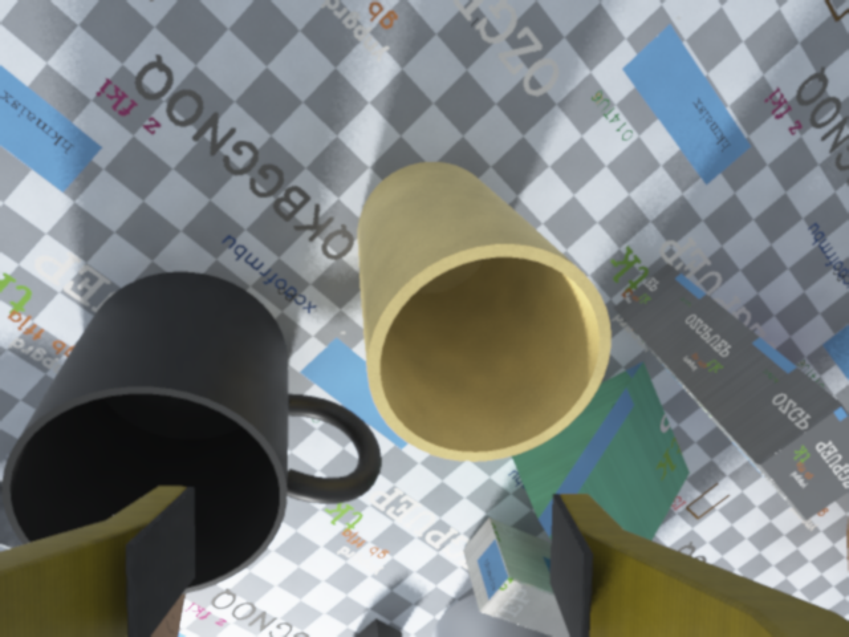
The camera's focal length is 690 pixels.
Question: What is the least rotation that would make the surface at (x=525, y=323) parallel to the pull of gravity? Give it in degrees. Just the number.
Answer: 3

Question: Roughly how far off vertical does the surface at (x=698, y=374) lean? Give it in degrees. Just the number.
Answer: 0

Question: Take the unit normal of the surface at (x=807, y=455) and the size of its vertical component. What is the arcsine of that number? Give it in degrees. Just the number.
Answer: 90

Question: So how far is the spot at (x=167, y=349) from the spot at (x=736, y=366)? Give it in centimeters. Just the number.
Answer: 21

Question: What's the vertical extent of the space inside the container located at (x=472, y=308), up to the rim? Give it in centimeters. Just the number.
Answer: 11

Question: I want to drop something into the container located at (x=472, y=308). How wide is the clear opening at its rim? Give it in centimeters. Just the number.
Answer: 7

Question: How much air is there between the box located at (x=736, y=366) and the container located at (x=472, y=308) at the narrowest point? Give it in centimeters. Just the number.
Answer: 6

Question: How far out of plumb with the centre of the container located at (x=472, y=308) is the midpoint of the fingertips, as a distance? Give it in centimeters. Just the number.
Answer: 4

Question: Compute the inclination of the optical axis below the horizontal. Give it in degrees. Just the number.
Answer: 61

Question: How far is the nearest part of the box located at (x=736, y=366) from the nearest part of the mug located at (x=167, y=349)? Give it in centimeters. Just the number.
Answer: 12

